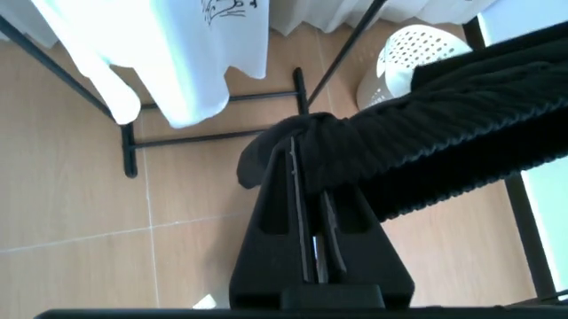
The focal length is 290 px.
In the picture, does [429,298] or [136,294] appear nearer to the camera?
[136,294]

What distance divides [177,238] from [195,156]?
331 mm

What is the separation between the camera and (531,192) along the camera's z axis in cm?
130.4

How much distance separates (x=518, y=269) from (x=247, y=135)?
1387 millimetres

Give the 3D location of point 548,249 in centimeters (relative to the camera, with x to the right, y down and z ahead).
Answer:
(116.9, 39.5, 125.6)

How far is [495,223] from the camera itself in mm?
1356

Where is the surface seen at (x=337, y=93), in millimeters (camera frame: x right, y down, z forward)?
(259, -305, 1341)

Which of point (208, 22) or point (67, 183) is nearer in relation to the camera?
point (208, 22)

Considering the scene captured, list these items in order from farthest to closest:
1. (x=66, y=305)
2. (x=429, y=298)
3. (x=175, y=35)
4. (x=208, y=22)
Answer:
(x=429, y=298) → (x=66, y=305) → (x=208, y=22) → (x=175, y=35)

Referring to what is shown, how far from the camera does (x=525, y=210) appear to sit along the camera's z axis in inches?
52.03

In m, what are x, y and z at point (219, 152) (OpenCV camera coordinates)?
(-0.258, -0.028, 1.212)

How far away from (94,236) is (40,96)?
0.605m

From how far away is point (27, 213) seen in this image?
3.391 ft

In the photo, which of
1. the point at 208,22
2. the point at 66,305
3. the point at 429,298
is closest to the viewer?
the point at 208,22

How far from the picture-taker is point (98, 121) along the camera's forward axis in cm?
115.5

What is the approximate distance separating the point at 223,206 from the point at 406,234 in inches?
31.57

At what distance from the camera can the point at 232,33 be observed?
717 millimetres

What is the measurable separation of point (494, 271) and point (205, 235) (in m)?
1.291

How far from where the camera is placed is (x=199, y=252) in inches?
43.28

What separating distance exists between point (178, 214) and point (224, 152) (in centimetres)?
30.6

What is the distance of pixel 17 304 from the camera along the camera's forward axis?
964 millimetres

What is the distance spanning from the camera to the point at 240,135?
1226 millimetres

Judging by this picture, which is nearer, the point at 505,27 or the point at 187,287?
the point at 187,287
